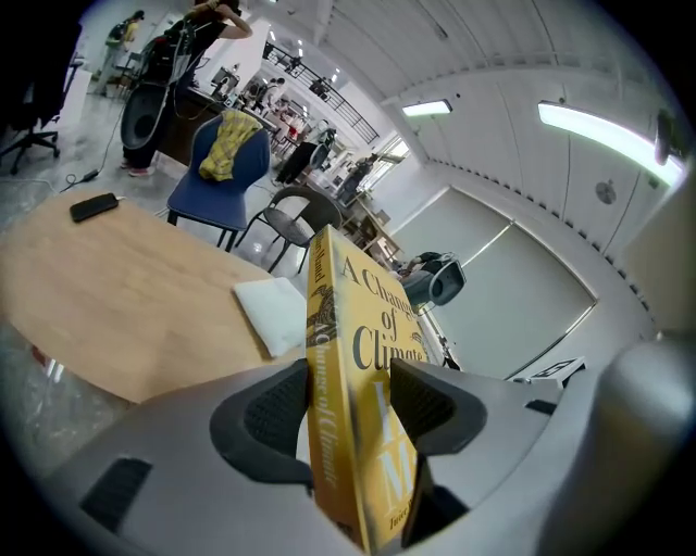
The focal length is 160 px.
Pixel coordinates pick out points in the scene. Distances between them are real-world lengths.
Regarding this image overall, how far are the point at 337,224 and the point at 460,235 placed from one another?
2381mm

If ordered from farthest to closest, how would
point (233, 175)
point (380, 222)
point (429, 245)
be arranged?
point (380, 222) → point (429, 245) → point (233, 175)

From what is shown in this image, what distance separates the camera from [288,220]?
3.844ft

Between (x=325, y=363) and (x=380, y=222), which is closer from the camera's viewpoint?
(x=325, y=363)

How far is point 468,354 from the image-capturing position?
1.745m

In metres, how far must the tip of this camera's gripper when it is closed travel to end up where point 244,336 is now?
0.408

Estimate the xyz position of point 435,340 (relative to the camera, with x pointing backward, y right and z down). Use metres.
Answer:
(-2.002, 1.174, 0.816)

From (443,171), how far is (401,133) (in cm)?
125.0

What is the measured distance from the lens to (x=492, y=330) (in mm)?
1648

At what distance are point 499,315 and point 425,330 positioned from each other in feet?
3.316

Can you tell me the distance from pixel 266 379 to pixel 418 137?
4607 mm

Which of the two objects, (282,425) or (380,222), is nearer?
(282,425)

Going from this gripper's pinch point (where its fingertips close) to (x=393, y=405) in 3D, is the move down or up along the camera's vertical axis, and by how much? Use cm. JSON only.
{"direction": "down", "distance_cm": 2.7}

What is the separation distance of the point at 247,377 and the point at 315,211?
1367 mm

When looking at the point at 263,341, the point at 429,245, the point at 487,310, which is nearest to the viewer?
the point at 263,341

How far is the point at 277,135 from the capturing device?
9.538 feet

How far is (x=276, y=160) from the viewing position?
3.044 m

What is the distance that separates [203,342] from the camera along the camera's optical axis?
29.7 centimetres

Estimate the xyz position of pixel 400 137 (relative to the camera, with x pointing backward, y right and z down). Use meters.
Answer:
(-2.973, 1.194, -3.257)

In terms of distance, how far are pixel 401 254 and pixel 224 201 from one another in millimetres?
2943

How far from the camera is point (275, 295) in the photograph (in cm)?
47.7

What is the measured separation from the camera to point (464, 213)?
8.294 ft

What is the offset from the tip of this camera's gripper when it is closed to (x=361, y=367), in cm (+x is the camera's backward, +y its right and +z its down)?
(1.9, 0.0, -0.2)

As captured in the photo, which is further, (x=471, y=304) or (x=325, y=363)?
(x=471, y=304)

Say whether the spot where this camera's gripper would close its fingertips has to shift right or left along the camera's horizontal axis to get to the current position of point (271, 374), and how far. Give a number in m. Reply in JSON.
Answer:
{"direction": "left", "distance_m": 0.045}

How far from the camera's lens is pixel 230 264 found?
48.6 cm

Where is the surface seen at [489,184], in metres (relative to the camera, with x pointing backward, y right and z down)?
(-2.085, 2.439, -1.659)
